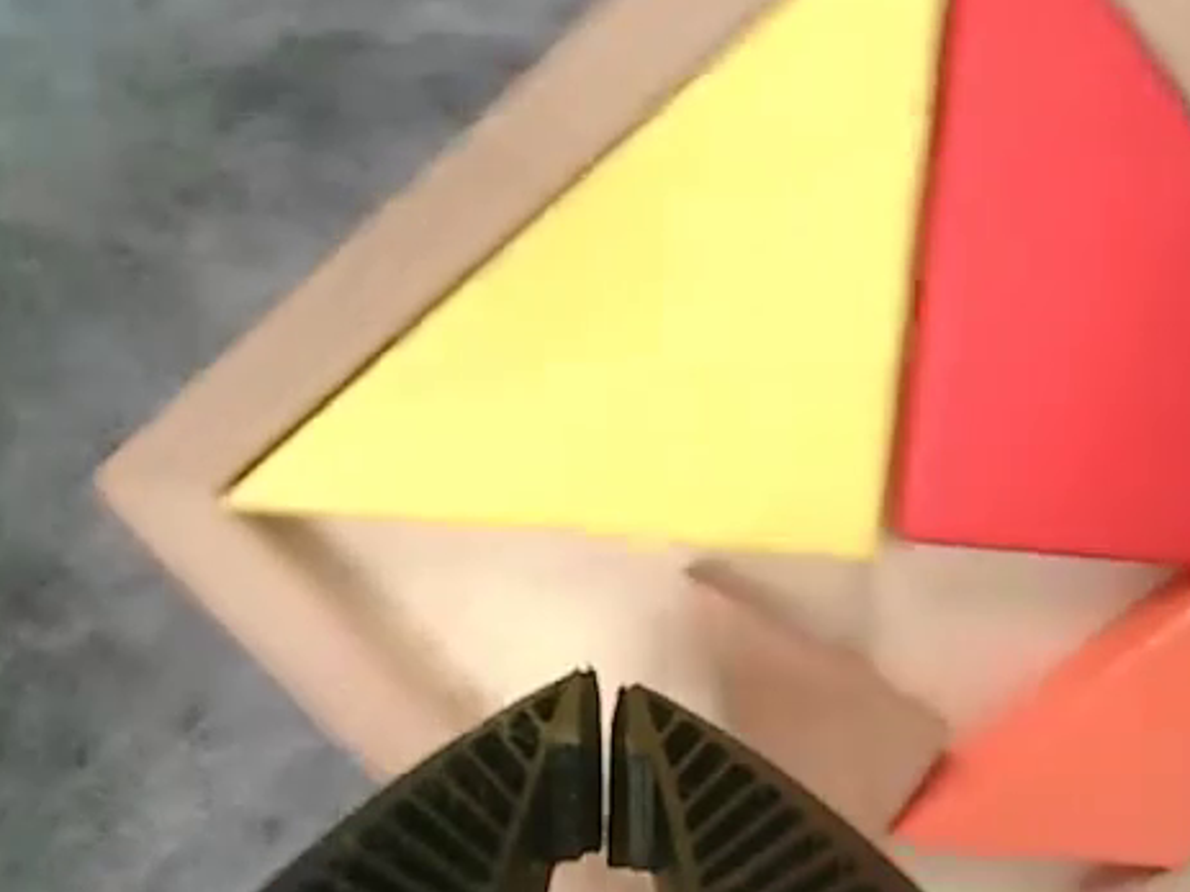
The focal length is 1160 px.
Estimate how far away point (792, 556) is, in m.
0.134
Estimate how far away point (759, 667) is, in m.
0.136
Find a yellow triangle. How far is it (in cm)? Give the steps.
Pixel: (664, 366)
Endpoints: (574, 186), (878, 528)
Apparent size = sqrt((878 - 574)**2 + (528 - 186)**2) = 458 px
Actual size ~ 4.7 cm
Depth = focal length * actual size / apparent size = 1160 * 4.7 / 458 = 11.9 cm
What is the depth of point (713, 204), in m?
0.118
